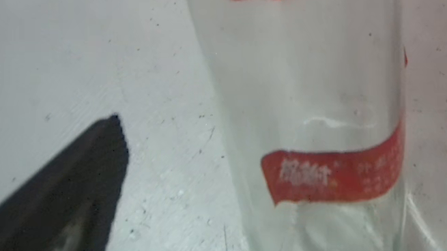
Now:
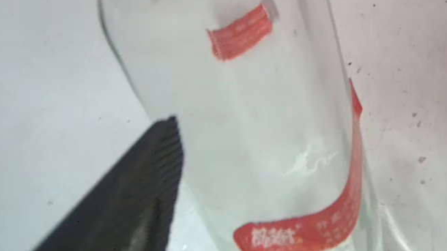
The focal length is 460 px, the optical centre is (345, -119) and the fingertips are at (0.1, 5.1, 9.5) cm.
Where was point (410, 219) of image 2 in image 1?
[431, 212]
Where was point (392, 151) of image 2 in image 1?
[419, 135]
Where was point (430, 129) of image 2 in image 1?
out of view
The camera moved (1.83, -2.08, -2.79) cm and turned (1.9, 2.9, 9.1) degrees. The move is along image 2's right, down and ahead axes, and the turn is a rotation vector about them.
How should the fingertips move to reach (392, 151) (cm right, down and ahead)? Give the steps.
Match in image 1: (419, 135)
Lens distortion: small
With the camera's turn undone = (419, 135) rotated by (-1.9, -2.9, -9.1) degrees = (437, 139)
Disparity in x = 437 − 392 = 45 px
Pixels from centre = 437 − 345 = 92 px
Depth = (focal length × move right − pixels from centre × move ahead) ÷ disparity = (460 × 1.83 − 92 × (-2.79)) ÷ 45 = (841.8 − (-256.68)) ÷ 45 = 1098.48 ÷ 45 = 24.4 cm
Right of the camera ≈ 2.5 cm
Down from the camera ≈ 13.4 cm
From the fingertips = (right, down, depth) − fingertips = (2.5, 13.4, 24.4) − (0.1, 5.1, 9.5) = (2.4, 8.3, 14.9) cm
Is that point where the fingertips would close? no
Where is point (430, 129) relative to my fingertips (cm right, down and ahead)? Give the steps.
Match in image 1: out of view, so can't triangulate
Depth by eye ≈ 25.2 cm
Right of the camera ≈ 4.6 cm
Down from the camera ≈ 12.7 cm
From the fingertips = (right, down, depth) − fingertips = (4.6, 12.7, 25.2) − (0.1, 5.1, 9.5) = (4.5, 7.6, 15.7) cm
Is that point where the fingertips would close? no
